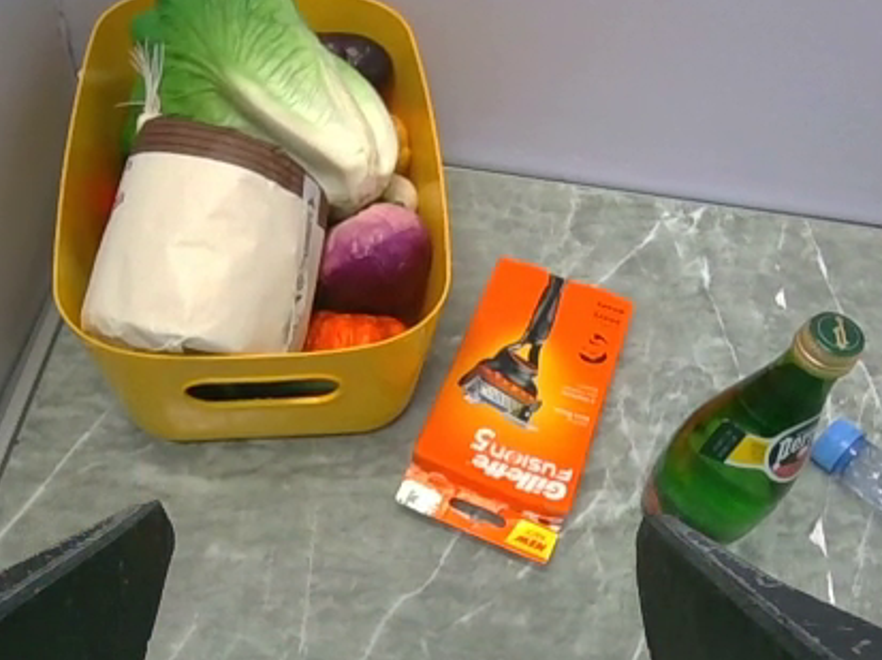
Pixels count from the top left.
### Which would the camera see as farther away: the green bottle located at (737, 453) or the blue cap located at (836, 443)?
blue cap

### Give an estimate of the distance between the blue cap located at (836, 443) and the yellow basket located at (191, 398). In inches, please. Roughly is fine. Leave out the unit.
16

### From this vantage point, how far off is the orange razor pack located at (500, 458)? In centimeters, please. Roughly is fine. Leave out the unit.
51

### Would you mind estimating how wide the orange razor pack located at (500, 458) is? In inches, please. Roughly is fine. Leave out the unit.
4

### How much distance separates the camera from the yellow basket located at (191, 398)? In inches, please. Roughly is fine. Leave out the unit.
18

